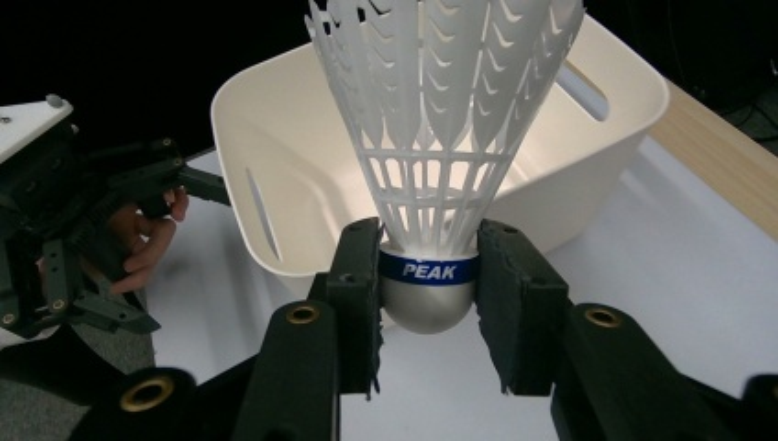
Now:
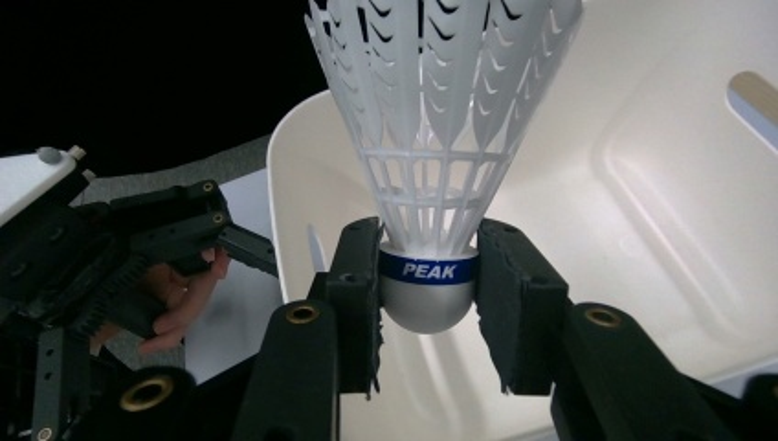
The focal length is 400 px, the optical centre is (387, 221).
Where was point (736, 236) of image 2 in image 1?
[563, 162]
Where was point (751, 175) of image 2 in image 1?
[562, 116]
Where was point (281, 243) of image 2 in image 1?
[225, 166]
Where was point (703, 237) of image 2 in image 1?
[546, 168]
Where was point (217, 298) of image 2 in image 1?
[176, 258]
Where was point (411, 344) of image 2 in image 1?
hidden
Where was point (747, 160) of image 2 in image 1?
[558, 106]
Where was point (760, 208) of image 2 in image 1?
[570, 138]
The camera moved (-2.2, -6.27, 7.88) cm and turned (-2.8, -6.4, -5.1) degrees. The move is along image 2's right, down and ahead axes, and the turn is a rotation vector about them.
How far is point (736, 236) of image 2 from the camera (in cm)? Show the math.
In image 1: (563, 162)
Lens distortion: small
Corrected for the turn = (563, 162) rotated by (2.8, 6.4, 5.1) degrees = (627, 157)
Shift in x = 627 − 736 = -109 px
Pixels from centre = 627 − 387 = 240 px
Depth = (focal length × move right − pixels from centre × move ahead) ÷ shift = (400 × (-2.2) − 240 × 7.88) ÷ (-109) = (-880 − 1891.2) ÷ (-109) = -2771.2 ÷ (-109) = 25.4 cm
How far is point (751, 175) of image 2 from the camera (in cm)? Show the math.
In image 1: (562, 116)
Lens distortion: small
Corrected for the turn = (562, 116) rotated by (2.8, 6.4, 5.1) degrees = (632, 107)
Shift in x = 632 − 751 = -119 px
Pixels from centre = 632 − 387 = 245 px
Depth = (focal length × move right − pixels from centre × move ahead) ÷ shift = (400 × (-2.2) − 245 × 7.88) ÷ (-119) = (-880 − 1930.6) ÷ (-119) = -2810.6 ÷ (-119) = 23.6 cm
